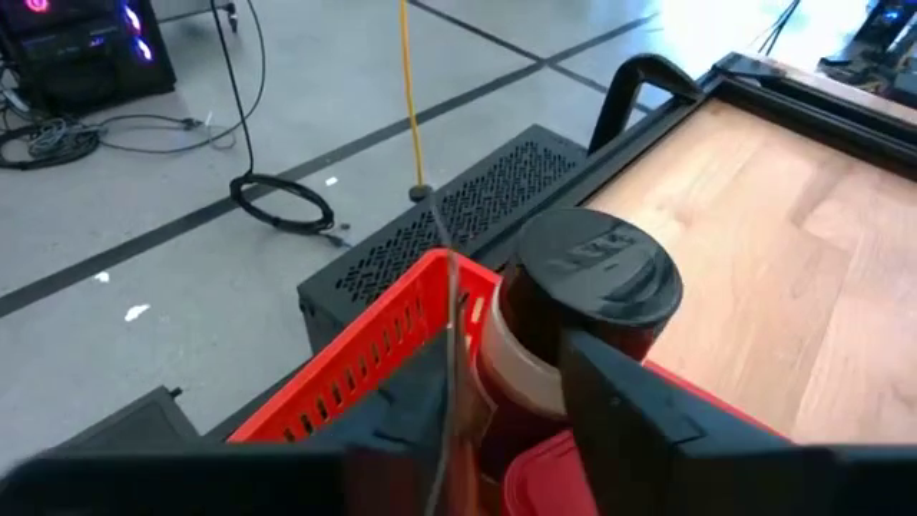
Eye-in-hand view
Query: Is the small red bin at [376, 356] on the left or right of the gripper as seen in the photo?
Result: Left
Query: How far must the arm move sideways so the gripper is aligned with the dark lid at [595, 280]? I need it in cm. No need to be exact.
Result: 2 cm to the right
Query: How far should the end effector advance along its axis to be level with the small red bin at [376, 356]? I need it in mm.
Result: 52 mm
